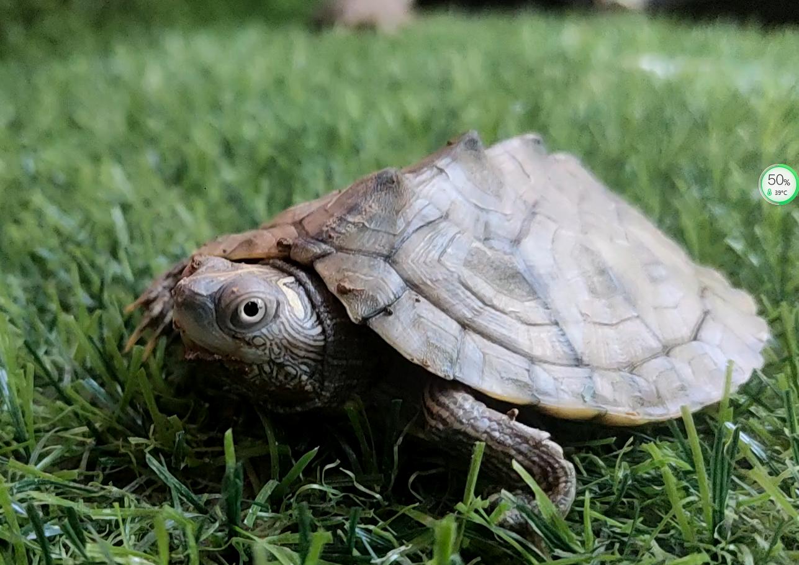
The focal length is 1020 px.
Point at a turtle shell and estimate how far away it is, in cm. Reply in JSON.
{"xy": [522, 284], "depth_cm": 15.3}
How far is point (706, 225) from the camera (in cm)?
20.8
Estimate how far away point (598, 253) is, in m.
0.16
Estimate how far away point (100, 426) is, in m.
0.16
